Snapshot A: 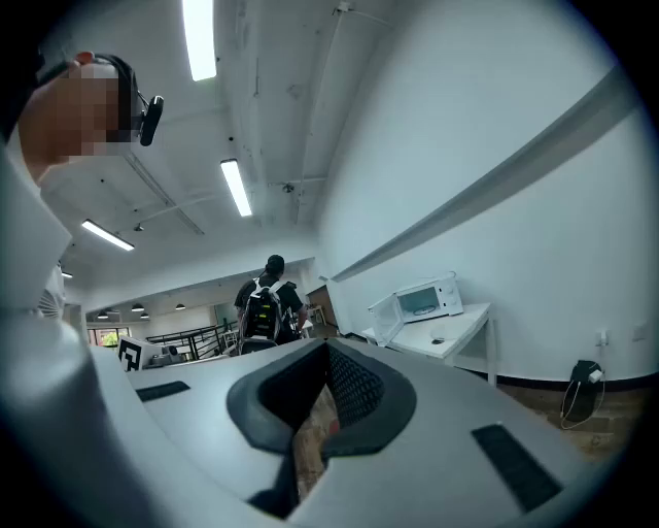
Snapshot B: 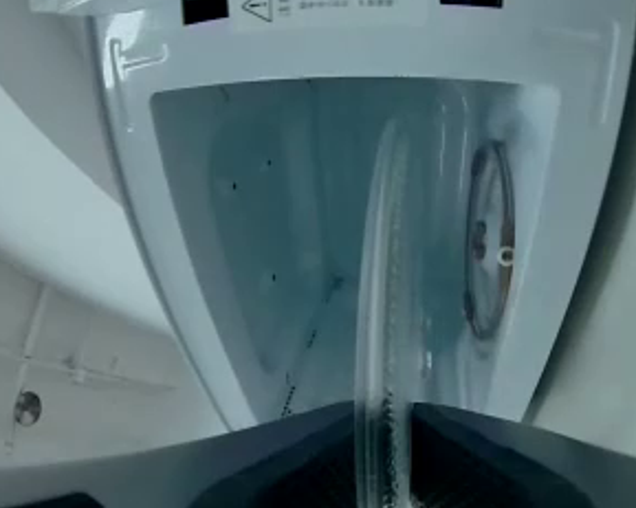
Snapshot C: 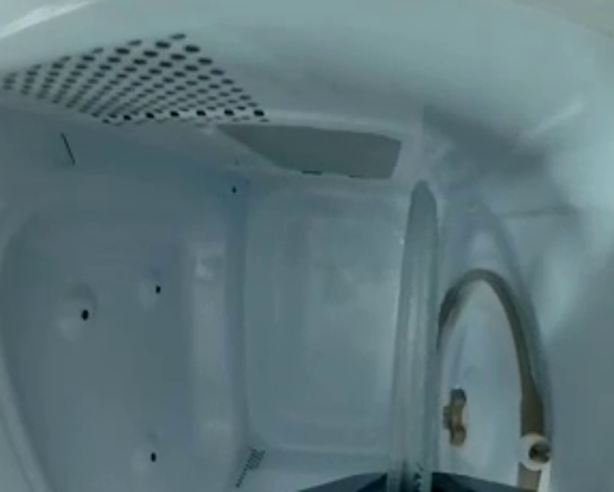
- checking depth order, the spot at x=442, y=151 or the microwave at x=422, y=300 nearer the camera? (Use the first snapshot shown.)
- the spot at x=442, y=151
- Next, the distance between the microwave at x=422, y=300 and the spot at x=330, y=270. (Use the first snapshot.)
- 2.50 metres
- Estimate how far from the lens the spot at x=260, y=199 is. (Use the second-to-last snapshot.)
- 0.25 metres
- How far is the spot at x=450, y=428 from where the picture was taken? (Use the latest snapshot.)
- 0.18 metres
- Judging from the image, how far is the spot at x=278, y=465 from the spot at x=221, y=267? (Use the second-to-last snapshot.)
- 0.16 metres
